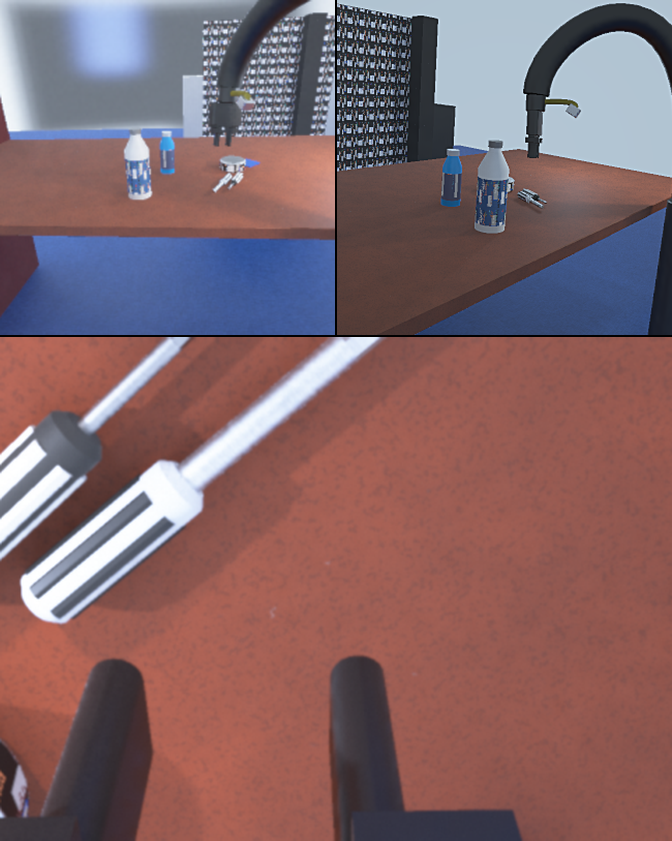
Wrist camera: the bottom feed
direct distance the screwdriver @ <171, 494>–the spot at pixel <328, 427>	52 mm
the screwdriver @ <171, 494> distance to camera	230 mm
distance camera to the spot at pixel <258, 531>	260 mm
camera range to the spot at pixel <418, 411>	252 mm
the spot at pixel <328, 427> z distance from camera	249 mm
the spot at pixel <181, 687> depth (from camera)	281 mm
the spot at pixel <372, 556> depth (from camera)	271 mm
